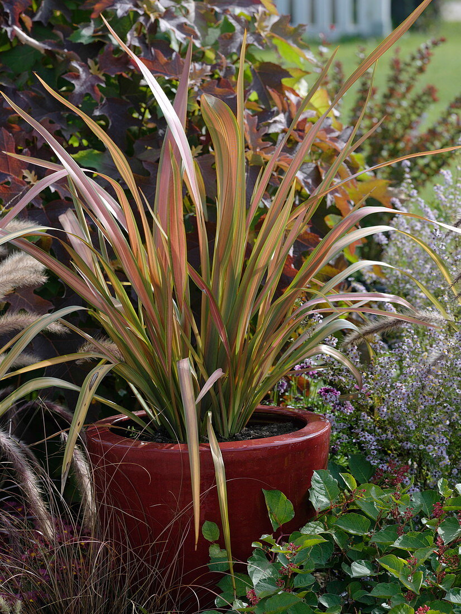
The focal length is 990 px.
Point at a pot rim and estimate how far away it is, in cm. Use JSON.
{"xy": [264, 442], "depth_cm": 184.3}
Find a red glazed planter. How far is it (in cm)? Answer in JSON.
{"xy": [167, 485], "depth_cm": 181.8}
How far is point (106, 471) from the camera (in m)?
1.871
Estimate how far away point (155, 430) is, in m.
2.035
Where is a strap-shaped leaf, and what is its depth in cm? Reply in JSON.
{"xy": [221, 492], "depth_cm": 167.5}
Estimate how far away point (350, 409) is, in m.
2.194
